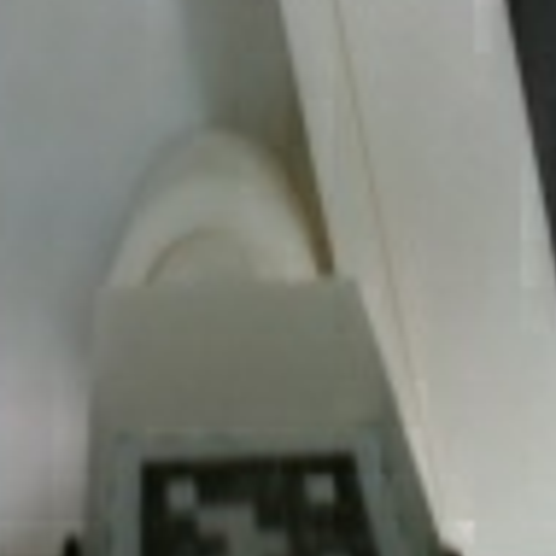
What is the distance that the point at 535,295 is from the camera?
125mm

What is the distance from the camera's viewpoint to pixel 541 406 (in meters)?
0.13

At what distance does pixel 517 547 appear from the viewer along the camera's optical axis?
0.425 feet

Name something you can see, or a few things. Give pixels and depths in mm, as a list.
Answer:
- round corner socket (207, 219): 136 mm

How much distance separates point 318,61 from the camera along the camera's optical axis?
120 mm

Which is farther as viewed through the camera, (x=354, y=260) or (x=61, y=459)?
(x=61, y=459)

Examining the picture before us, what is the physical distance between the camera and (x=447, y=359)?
12.5cm

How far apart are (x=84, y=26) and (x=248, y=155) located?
2.9 cm

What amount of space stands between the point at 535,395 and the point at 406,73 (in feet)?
0.10

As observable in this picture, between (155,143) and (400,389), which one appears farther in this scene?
(155,143)

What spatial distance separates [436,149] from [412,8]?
0.01m

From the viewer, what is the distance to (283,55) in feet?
0.48

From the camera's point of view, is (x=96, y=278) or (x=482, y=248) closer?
(x=482, y=248)

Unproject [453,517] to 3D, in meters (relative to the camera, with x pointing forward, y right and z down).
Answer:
(0.128, 0.023, 0.018)

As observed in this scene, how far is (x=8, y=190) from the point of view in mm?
146

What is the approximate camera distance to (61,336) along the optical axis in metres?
0.15

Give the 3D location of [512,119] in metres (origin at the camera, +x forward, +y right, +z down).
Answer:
(0.122, 0.030, -0.012)

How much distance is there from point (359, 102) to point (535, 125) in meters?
0.04
